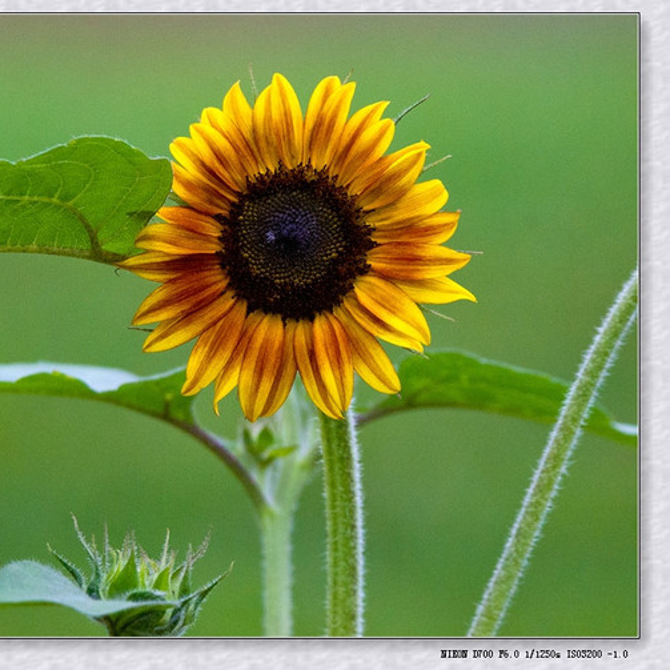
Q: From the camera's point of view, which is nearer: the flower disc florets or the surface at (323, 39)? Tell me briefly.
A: The flower disc florets, it seems.
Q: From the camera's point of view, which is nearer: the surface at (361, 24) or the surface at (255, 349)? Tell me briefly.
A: The surface at (255, 349), it seems.
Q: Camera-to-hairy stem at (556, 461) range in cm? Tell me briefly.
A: Depth: 48.6 cm.
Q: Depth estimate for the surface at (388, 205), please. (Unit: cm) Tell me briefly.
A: Roughly 49.7 cm from the viewpoint.
